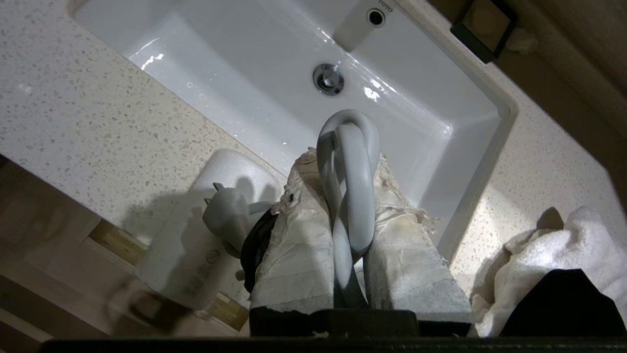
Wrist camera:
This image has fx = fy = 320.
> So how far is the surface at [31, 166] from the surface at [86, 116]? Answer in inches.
roughly 2.4 in
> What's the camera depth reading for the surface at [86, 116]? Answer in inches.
roughly 11.4 in
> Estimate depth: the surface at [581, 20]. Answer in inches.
roughly 16.9 in
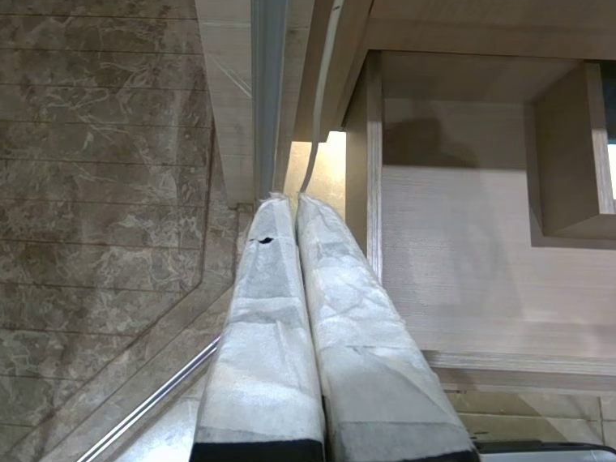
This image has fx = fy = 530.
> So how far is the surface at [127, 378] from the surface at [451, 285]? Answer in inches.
roughly 20.9 in
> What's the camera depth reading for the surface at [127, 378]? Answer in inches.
roughly 33.0 in
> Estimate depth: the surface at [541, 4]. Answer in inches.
roughly 19.5 in
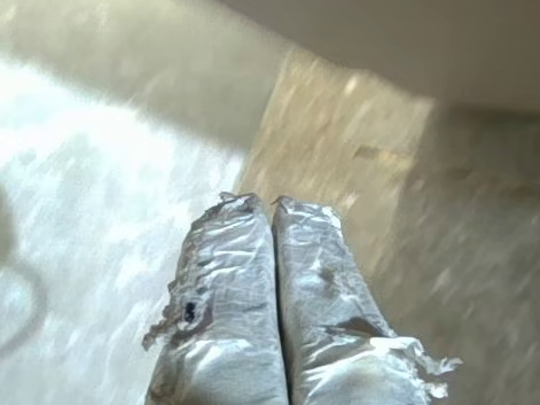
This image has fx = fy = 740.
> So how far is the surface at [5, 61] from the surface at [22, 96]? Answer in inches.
roughly 1.1 in
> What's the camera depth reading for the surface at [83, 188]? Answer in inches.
roughly 23.5 in
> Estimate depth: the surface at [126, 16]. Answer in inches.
roughly 23.4 in
